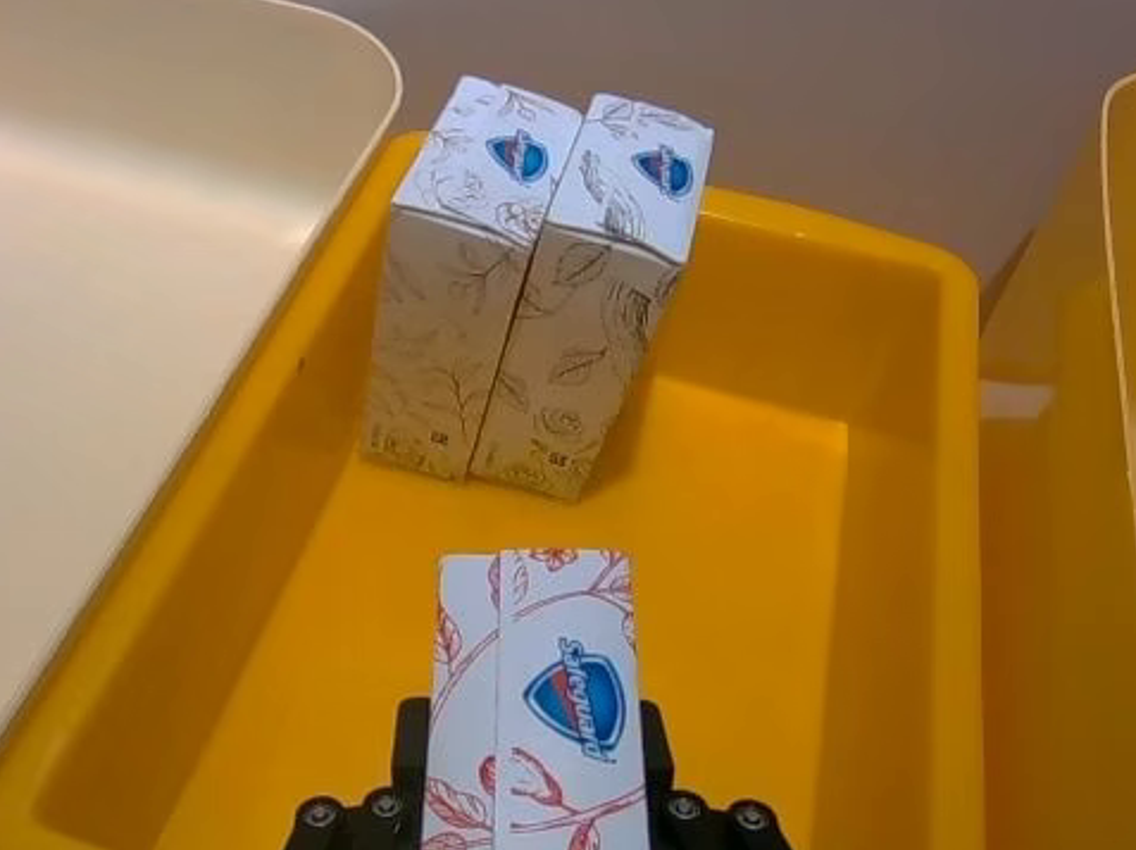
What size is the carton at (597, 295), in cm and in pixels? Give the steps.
Physical size ≈ 11.1 cm
Opposite edges: (533, 488), (659, 111)
Size in pixels = √((659 - 533)² + (488 - 111)²) = 397 px
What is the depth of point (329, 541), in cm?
28.4
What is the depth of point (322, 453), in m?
0.27
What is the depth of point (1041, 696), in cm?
17.6
